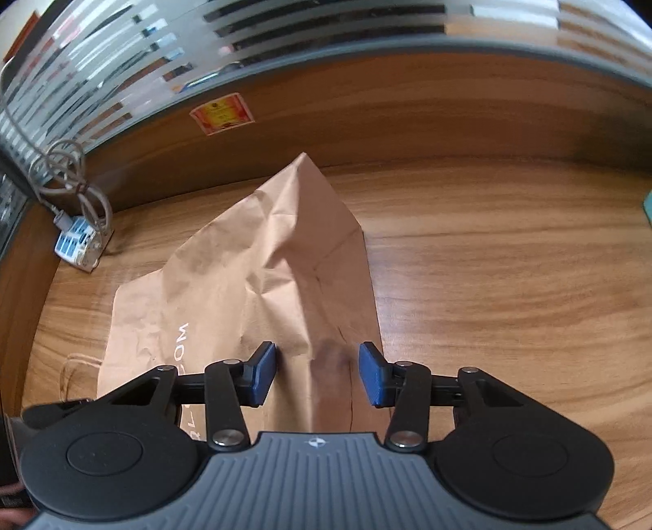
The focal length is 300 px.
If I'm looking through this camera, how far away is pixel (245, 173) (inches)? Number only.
14.3
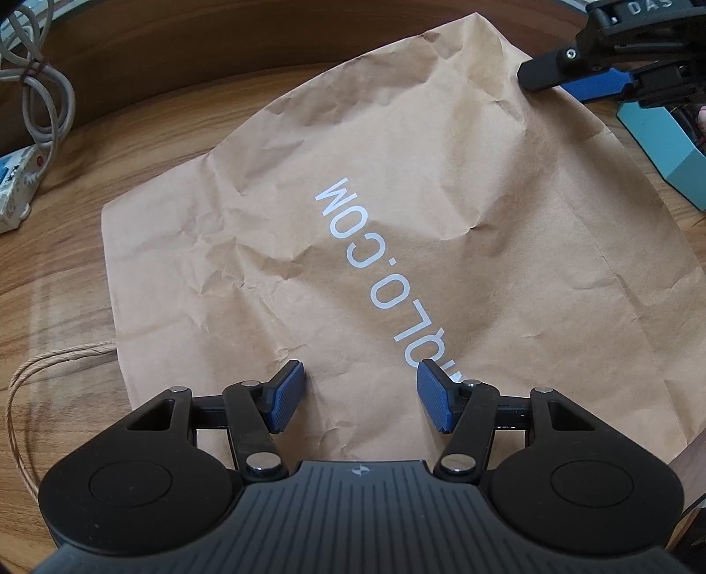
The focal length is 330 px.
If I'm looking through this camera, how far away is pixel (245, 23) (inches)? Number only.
8.1
